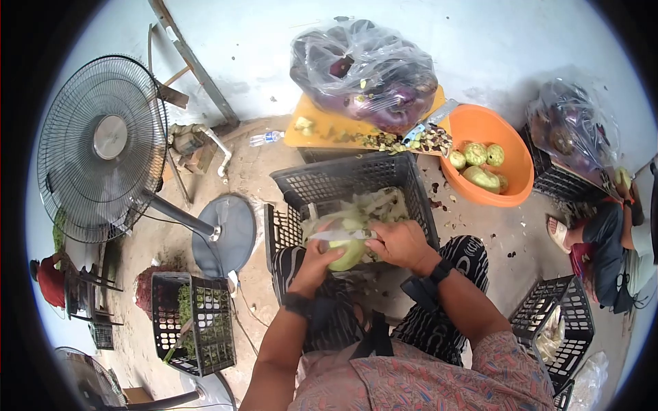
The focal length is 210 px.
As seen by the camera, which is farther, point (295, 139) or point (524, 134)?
point (524, 134)

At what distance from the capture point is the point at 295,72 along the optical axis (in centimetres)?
51.1

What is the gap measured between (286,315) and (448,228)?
721 millimetres

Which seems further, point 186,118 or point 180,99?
point 186,118

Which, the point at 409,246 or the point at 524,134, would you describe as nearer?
the point at 409,246

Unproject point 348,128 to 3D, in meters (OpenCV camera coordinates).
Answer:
(0.004, -0.305, 0.673)

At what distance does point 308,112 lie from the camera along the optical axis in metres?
0.723

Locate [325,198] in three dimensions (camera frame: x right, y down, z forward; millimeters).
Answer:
(-93, -82, 877)

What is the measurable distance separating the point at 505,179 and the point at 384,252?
81.2 centimetres

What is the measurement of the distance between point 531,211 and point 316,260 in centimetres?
107.9

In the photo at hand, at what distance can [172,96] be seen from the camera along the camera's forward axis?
686mm

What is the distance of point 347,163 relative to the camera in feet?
2.172

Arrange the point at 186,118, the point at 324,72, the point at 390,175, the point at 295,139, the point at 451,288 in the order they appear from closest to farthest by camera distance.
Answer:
the point at 451,288 → the point at 324,72 → the point at 295,139 → the point at 390,175 → the point at 186,118

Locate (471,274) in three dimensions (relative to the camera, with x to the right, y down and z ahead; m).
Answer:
(0.233, 0.108, 0.338)

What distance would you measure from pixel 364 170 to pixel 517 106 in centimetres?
92.2

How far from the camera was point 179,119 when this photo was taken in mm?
1119

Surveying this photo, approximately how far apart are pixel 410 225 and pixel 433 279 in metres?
0.106

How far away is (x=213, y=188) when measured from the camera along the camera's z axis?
1032 mm

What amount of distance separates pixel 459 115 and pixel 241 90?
1.196m

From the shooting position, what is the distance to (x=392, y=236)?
1.199 feet

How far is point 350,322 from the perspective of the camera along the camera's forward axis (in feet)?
1.401

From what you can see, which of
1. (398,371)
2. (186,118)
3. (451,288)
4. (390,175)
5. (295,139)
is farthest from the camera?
(186,118)

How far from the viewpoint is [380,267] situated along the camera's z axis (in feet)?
2.539
